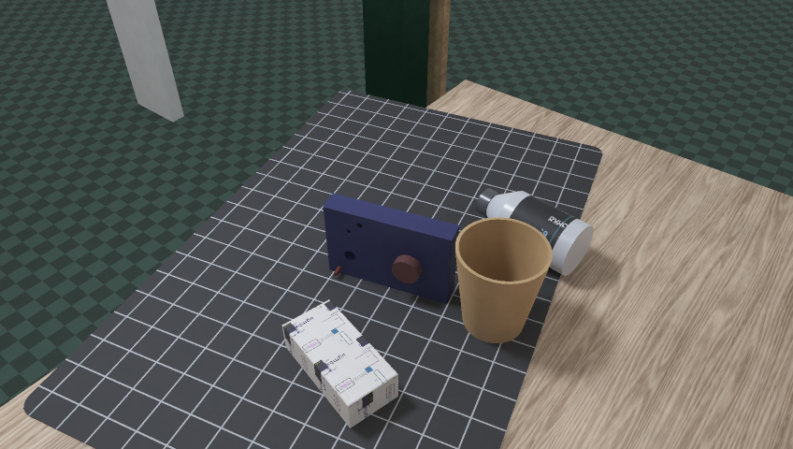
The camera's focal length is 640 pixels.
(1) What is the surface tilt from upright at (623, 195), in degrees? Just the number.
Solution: 90
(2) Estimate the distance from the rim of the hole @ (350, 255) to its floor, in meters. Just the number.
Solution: 0.006
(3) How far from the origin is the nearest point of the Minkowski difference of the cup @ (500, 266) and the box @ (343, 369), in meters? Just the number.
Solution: 0.091
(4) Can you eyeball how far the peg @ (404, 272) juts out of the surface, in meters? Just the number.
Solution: 0.010
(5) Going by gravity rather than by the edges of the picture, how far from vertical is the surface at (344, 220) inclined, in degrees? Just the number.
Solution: 0
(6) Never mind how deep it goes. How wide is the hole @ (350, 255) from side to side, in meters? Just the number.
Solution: 0.012
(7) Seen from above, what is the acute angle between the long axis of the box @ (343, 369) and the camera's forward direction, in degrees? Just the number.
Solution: 37
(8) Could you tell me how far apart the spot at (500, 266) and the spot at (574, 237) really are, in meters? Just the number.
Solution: 0.079
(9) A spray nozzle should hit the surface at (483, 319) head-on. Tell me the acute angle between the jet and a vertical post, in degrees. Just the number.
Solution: 82
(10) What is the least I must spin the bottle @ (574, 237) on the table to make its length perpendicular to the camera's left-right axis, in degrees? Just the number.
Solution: 47
